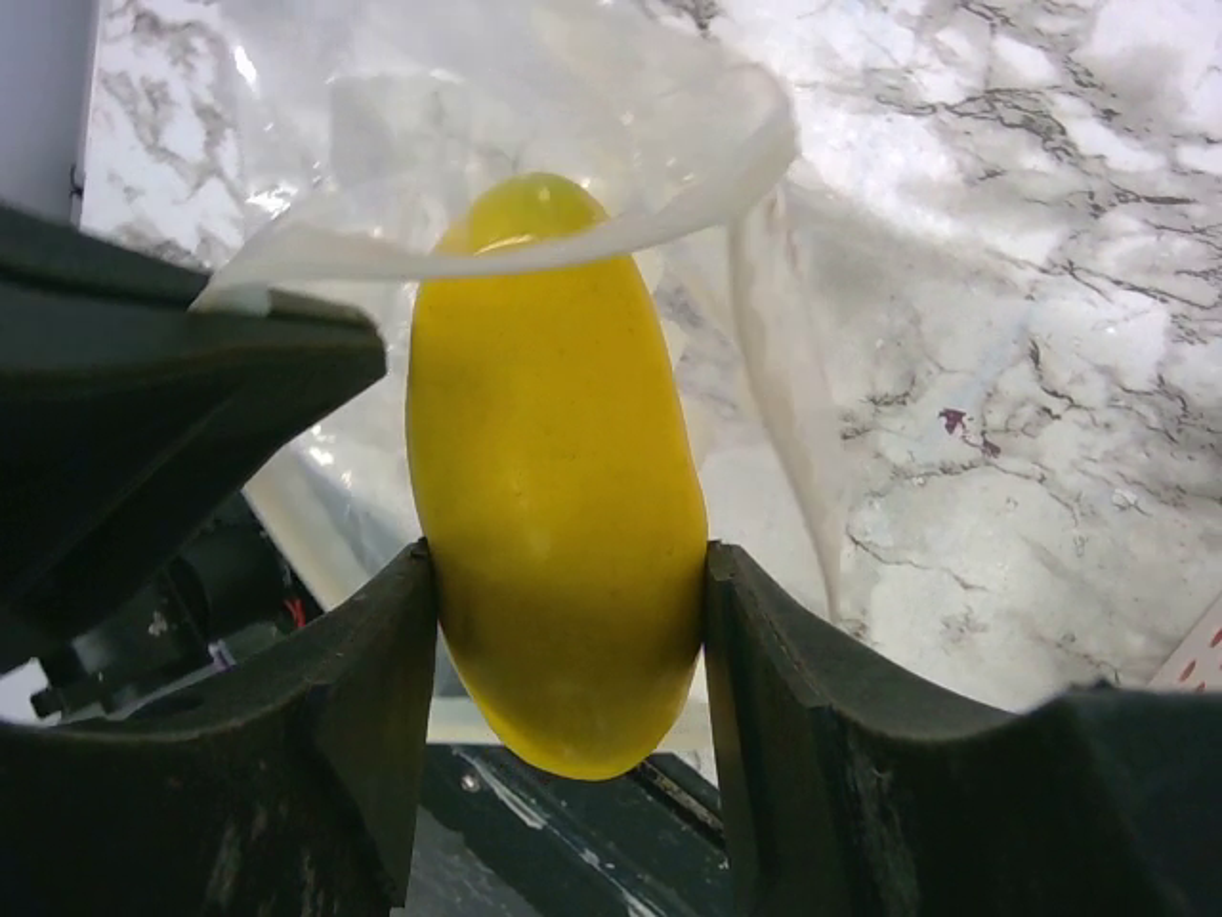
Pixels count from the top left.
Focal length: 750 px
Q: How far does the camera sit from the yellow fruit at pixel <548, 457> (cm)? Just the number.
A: 12.7
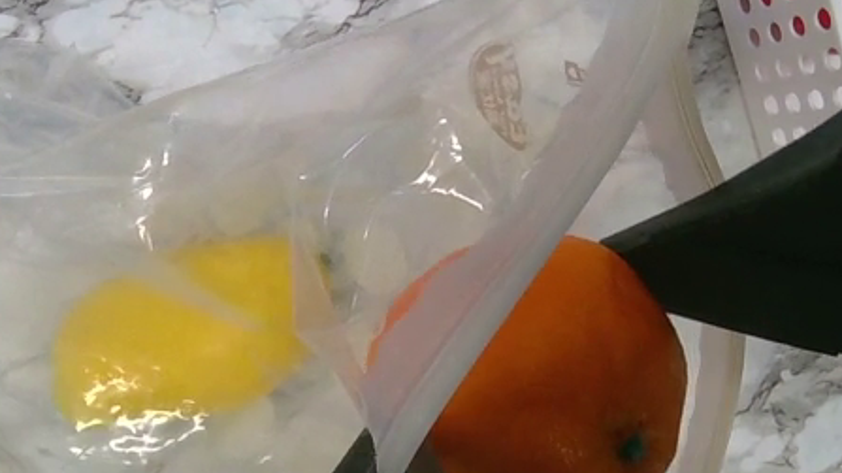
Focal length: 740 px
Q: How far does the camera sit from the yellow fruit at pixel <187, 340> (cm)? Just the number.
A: 30.1
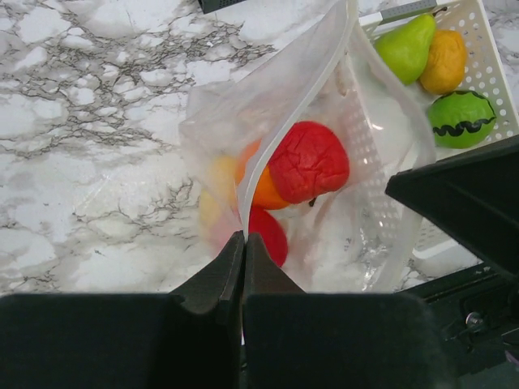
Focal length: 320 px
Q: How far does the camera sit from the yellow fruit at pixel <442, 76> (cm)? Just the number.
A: 42.5
